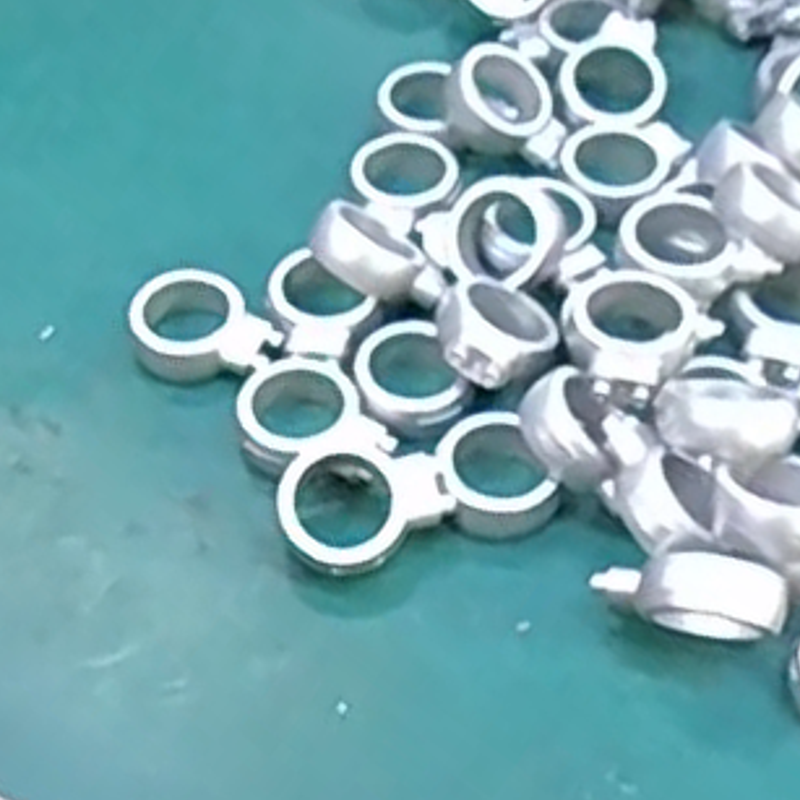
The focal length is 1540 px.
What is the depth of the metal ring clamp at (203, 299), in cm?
34.2
